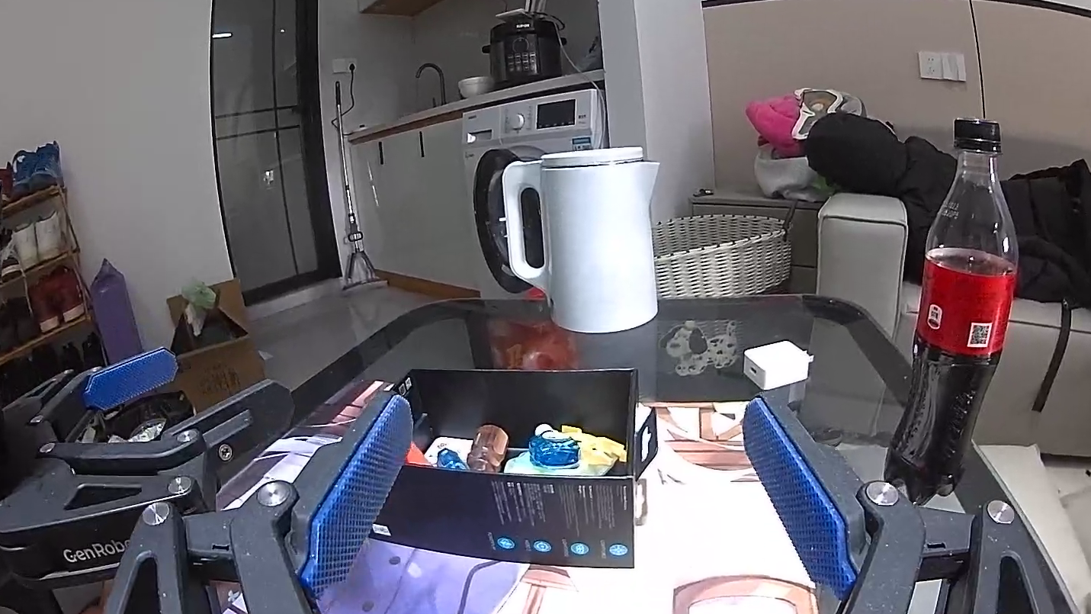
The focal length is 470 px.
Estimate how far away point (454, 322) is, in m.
0.674
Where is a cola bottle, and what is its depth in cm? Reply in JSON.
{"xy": [961, 310], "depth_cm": 19.0}
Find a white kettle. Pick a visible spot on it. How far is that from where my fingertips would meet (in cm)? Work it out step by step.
Where the fingertips would meet: at (582, 402), depth ≈ 12.9 cm
White kettle: at (595, 242), depth ≈ 56.5 cm
Forward = object depth − fingertip depth = 56.5 − 12.9 = 43.6 cm
Right of the fingertips ≈ 1.9 cm
Down from the fingertips ≈ -7.5 cm
Distance = √(forward² + right² + down²) = √(43.6² + 1.9² + (-7.5)²) = 44.3 cm
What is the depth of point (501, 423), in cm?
34.6
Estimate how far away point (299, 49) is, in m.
2.118
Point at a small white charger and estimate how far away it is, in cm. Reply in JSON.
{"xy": [778, 360], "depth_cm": 41.9}
